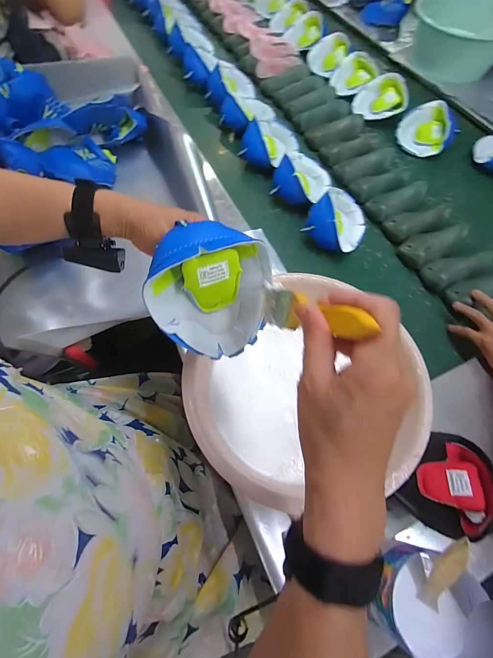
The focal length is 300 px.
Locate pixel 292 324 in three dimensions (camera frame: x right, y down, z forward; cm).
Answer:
(4.1, -0.3, 27.3)

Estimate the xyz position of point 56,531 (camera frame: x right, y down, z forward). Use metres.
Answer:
(-0.111, 0.118, 0.173)

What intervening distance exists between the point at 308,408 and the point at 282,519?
30.4 cm

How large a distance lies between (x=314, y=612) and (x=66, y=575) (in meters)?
0.141

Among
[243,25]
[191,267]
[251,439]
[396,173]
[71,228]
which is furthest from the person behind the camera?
[243,25]

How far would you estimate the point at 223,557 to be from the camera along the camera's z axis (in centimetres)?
42.1

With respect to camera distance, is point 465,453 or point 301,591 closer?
point 301,591

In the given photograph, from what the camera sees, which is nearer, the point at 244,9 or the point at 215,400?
the point at 215,400

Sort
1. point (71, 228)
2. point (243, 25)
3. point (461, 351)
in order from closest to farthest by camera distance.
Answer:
point (71, 228)
point (461, 351)
point (243, 25)

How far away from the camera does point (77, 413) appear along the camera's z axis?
0.989 ft

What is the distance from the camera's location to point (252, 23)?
104.9 centimetres

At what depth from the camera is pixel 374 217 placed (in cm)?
73.6

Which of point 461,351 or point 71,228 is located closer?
point 71,228

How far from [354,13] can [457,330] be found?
1332 millimetres

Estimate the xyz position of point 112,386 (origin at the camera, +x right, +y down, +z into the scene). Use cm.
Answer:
(-21.9, 9.5, 49.0)

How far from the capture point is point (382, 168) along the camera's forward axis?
2.582 feet

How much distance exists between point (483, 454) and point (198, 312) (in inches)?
17.52

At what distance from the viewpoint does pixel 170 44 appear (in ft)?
3.306

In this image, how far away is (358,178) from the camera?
763 millimetres

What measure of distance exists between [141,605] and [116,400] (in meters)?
0.277

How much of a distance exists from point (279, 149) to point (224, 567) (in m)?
0.920

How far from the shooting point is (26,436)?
7.96 inches

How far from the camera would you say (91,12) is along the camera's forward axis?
1.024 m
